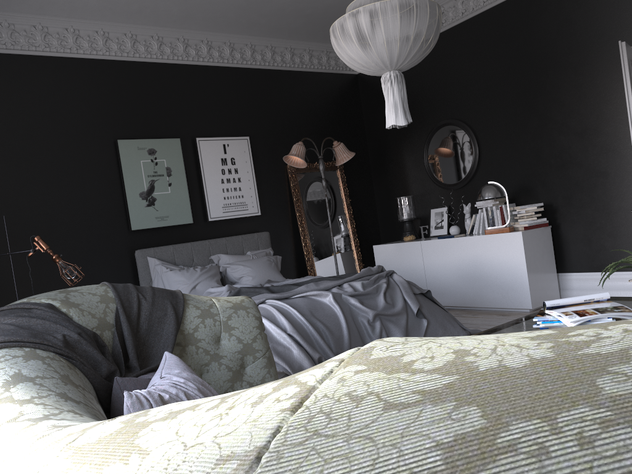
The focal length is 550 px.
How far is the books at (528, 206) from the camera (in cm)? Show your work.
Edge pixels: (513, 209), (543, 205)
True size: about 34.9 cm
Apparent size = sqrt((543 - 513)^2 + (209 - 205)^2) = 30 px
Distance = focal length * true size / apparent size = 550 * 34.9 / 30 = 639.8 cm
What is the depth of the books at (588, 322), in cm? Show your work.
Edge pixels: (543, 325), (615, 320)
True size: about 34.8 cm
Apparent size = sqrt((615 - 543)^2 + (325 - 320)^2) = 72 px
Distance = focal length * true size / apparent size = 550 * 34.8 / 72 = 265.8 cm
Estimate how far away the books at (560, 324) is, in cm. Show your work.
Edge pixels: (536, 322), (614, 321)
True size: about 37.7 cm
Apparent size = sqrt((614 - 536)^2 + (322 - 321)^2) = 78 px
Distance = focal length * true size / apparent size = 550 * 37.7 / 78 = 265.8 cm
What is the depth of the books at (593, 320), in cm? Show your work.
Edge pixels: (533, 320), (613, 320)
True size: about 38.6 cm
Apparent size = 613 - 533 = 80 px
Distance = focal length * true size / apparent size = 550 * 38.6 / 80 = 265.4 cm
